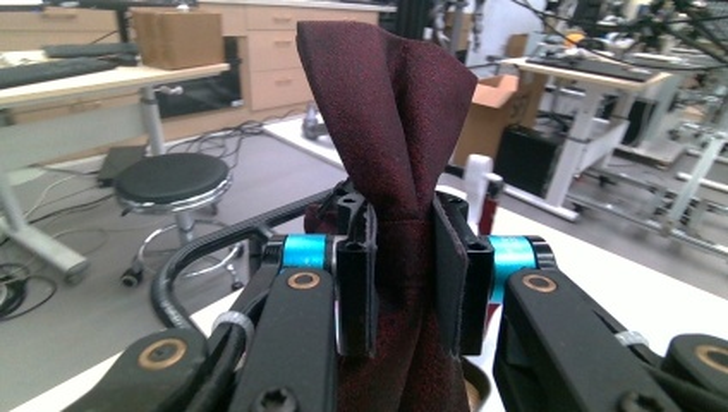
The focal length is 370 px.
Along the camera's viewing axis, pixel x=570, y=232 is 1.78m out.
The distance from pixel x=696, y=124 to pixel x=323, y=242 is 4.56m.
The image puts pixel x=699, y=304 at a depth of 0.45m.
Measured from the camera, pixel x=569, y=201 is 2.04m away.
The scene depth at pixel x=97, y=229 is 1.53m.
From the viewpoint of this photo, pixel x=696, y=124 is 3.39m away.
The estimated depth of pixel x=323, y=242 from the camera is 0.08m.
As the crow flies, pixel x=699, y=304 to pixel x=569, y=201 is 1.75m.
